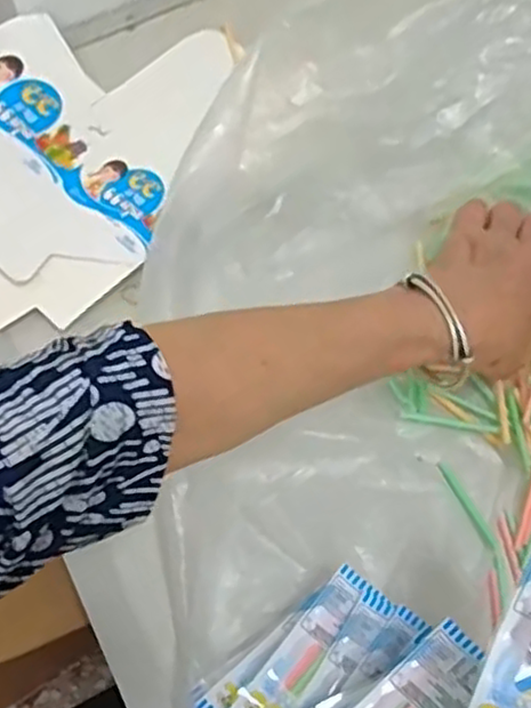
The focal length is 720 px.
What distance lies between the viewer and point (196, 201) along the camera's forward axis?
44.4 centimetres

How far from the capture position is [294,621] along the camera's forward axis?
1.182 ft

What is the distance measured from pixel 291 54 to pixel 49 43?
11.10 inches

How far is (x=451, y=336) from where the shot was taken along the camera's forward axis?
0.374 metres

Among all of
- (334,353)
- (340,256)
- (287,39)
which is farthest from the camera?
(340,256)

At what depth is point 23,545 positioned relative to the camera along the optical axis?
0.259 m

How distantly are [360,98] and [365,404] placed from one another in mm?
168

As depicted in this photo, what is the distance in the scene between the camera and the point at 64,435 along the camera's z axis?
0.920ft

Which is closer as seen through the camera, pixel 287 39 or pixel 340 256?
pixel 287 39

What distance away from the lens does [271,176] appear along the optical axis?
470 millimetres

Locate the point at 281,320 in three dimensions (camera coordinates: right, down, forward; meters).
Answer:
(0.008, -0.010, 0.349)

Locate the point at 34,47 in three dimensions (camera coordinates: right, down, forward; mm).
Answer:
(-177, -220, 648)

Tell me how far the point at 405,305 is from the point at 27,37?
1.420 ft

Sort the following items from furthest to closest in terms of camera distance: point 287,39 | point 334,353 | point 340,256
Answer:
point 340,256 → point 287,39 → point 334,353

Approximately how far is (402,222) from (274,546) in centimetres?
23.0

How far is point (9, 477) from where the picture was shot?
0.840 ft

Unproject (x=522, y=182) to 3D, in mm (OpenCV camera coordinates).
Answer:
(157, -95, 482)

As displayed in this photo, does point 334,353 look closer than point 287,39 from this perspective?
Yes

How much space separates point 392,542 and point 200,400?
0.164 m

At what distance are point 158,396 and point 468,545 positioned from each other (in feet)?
0.695

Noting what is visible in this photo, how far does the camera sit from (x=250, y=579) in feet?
1.295

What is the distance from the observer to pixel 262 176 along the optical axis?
0.466 m
